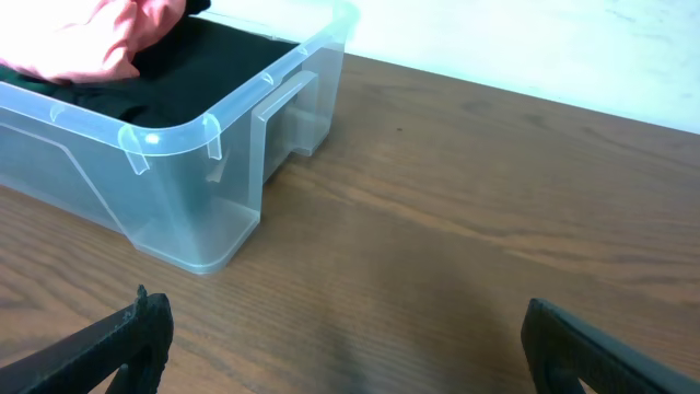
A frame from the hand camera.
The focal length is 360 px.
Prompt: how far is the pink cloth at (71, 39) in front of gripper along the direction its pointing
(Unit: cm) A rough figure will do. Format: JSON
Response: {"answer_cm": 20}

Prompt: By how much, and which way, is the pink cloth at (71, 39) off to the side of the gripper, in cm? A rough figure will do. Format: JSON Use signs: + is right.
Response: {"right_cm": -20}

